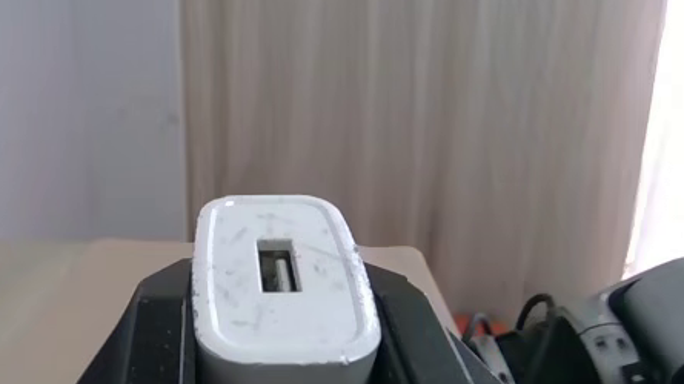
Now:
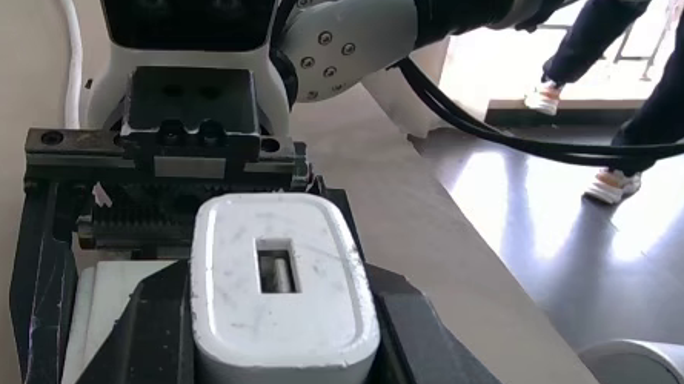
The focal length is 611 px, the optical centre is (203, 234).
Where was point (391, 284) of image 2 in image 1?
on the gripper
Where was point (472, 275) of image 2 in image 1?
out of view
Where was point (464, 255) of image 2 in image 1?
out of view
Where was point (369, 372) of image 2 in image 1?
on the gripper
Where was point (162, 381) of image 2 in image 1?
on the gripper
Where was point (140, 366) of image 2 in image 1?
on the gripper
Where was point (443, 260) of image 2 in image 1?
out of view
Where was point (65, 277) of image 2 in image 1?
out of view
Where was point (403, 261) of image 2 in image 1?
out of view
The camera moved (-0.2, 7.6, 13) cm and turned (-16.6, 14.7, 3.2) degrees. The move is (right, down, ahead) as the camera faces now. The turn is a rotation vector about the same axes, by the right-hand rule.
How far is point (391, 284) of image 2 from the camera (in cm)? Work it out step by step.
Same point in image 1: it moves with the camera, so can't triangulate
Depth ≈ 8.5 cm
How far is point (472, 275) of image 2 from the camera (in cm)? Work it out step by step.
Same point in image 1: out of view, so can't triangulate
Depth ≈ 21.3 cm
